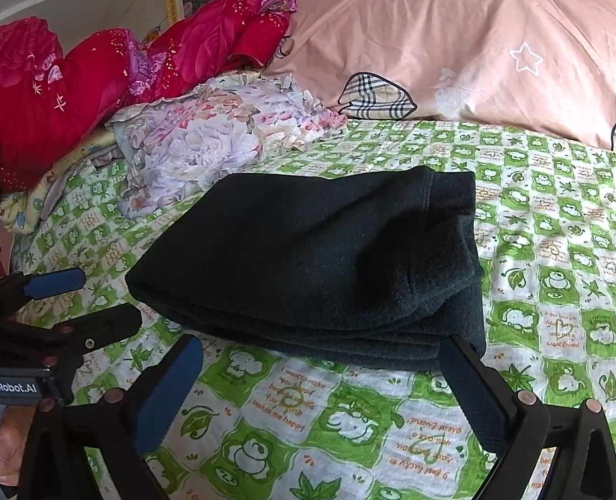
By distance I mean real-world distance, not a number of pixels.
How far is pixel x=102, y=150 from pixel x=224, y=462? 21.9 inches
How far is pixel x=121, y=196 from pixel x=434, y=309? 20.3 inches
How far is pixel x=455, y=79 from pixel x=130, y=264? 21.7 inches
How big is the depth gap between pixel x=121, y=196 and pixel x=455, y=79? 2.6 inches
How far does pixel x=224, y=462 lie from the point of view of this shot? 4.4 inches
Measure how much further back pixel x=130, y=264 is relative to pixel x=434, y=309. 6.5 inches
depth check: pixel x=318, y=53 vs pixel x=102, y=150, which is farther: Pixel x=318, y=53
